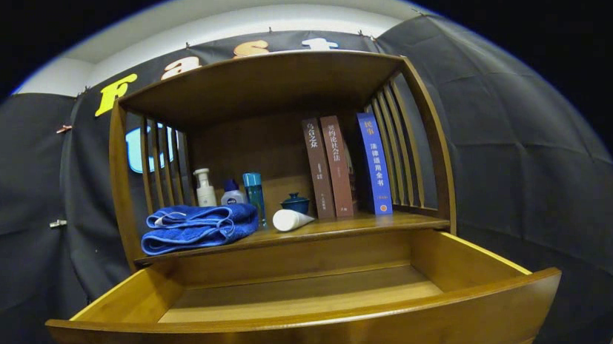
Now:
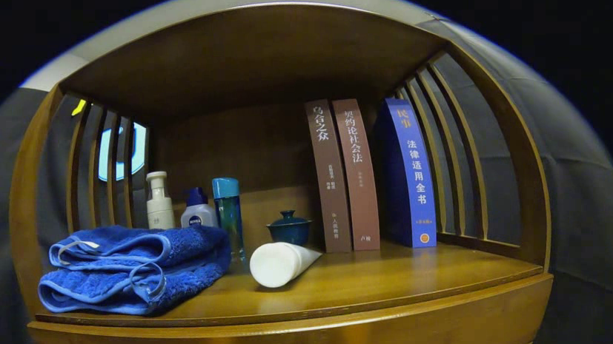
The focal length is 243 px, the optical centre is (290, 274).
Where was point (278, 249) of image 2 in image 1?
[289, 212]
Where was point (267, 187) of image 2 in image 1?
[279, 177]
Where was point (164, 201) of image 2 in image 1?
[208, 189]
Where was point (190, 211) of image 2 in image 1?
[228, 195]
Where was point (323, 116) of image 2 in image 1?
[313, 130]
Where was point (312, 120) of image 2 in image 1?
[306, 133]
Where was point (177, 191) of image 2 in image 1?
[215, 181]
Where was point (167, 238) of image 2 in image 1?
[230, 208]
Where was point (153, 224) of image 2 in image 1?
[202, 204]
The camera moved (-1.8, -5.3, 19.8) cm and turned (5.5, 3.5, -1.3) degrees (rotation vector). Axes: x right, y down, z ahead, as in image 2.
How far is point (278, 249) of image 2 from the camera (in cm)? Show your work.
In image 1: (289, 212)
Lens distortion: too large to triangulate
Depth by eye ≈ 18.2 cm
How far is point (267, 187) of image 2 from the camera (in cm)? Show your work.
In image 1: (279, 177)
Lens distortion: too large to triangulate
Depth by eye ≈ 45.6 cm
